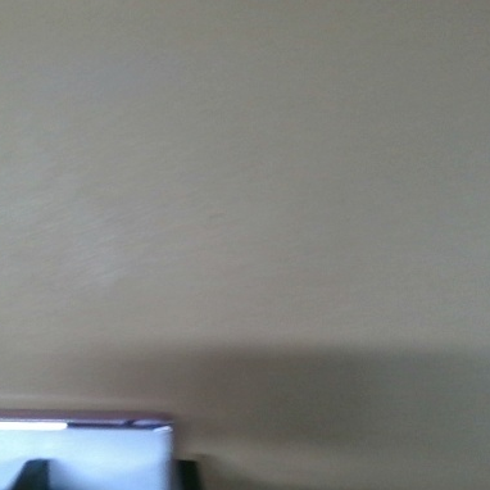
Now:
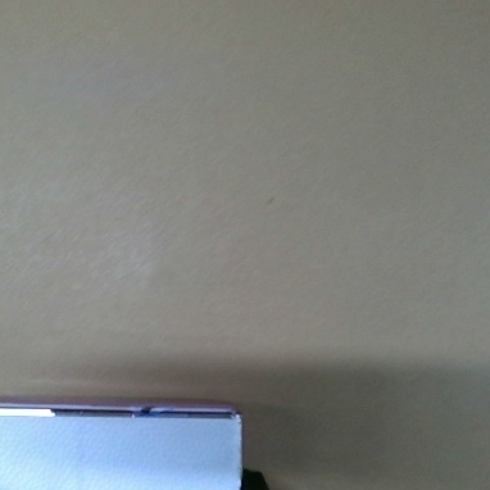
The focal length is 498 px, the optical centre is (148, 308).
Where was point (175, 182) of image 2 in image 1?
[134, 198]
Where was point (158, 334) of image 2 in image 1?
[120, 337]
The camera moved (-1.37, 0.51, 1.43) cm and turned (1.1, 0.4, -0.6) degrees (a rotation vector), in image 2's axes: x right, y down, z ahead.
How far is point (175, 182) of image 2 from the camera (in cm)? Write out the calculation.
Match in image 1: (134, 198)
Lens distortion: small
Corrected for the turn = (134, 198) rotated by (-1.1, -0.4, 0.6) degrees = (132, 208)
Parallax in x = 132 − 175 = -43 px
Pixels from centre = 132 − 148 = -16 px
Depth = (focal length × move right − pixels from centre × move ahead) / parallax = (498 × (-1.37) − (-16) × 1.43) / (-43) = (-682.26 − (-22.88)) / (-43) = -659.38 / (-43) = 15.3 cm
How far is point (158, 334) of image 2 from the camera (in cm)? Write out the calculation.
Match in image 1: (120, 337)
Lens distortion: small
Corrected for the turn = (120, 337) rotated by (-1.1, -0.4, 0.6) degrees = (116, 346)
Parallax in x = 116 − 158 = -42 px
Pixels from centre = 116 − 148 = -32 px
Depth = (focal length × move right − pixels from centre × move ahead) / parallax = (498 × (-1.37) − (-32) × 1.43) / (-42) = (-682.26 − (-45.76)) / (-42) = -636.5 / (-42) = 15.2 cm
